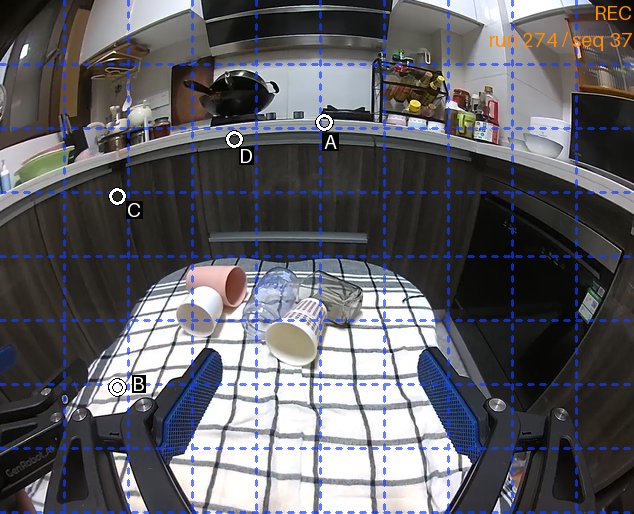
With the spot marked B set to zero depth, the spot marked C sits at 0.533 m.
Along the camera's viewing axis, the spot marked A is 0.723 m out.
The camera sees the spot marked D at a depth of 0.765 m.
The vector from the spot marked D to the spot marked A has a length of 0.296 m.
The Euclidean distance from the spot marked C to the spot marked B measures 0.859 m.
